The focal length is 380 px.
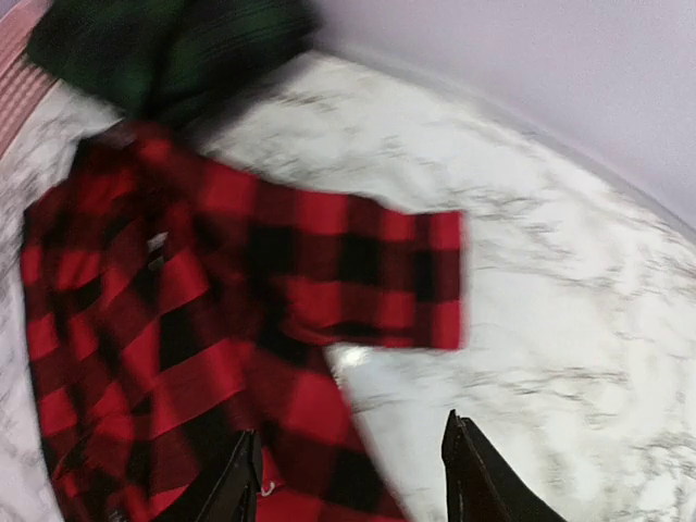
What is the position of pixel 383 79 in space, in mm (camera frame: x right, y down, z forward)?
(45, -181, 350)

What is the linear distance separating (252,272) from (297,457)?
12.7 cm

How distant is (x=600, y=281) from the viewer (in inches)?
10.93

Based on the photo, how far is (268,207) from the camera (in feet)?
0.847

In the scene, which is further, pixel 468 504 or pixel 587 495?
pixel 587 495

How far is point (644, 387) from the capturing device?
245mm

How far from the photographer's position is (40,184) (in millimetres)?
337

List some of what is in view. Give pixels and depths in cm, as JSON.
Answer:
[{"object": "sleeve", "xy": [359, 273], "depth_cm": 26.7}]

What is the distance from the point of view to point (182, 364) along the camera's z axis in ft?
0.762

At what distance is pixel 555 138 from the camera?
0.324 m

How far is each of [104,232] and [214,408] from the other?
19.5cm

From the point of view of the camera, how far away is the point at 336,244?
267 millimetres

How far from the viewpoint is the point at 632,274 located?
0.910 feet

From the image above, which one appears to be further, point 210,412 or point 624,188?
point 624,188

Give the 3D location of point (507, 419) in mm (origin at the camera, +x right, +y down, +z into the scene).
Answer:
(129, 123, 249)

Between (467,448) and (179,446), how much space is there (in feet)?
0.664
